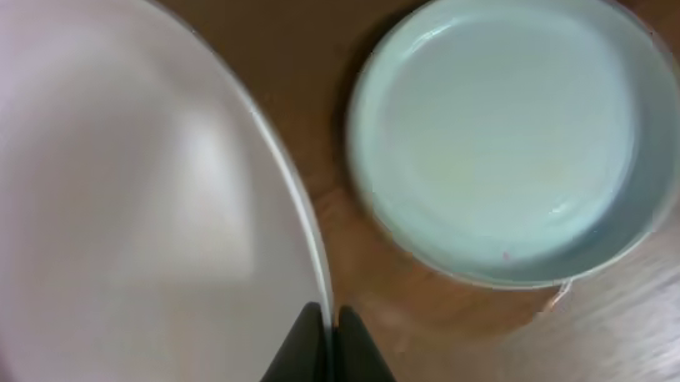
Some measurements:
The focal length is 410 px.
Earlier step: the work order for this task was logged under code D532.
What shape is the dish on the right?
Round
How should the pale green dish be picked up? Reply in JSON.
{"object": "pale green dish", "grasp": "pinch the rim", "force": "gentle", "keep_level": true}
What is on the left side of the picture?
It is a large, whitish dish with a curved rim.
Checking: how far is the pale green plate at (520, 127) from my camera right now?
26cm
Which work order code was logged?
D532
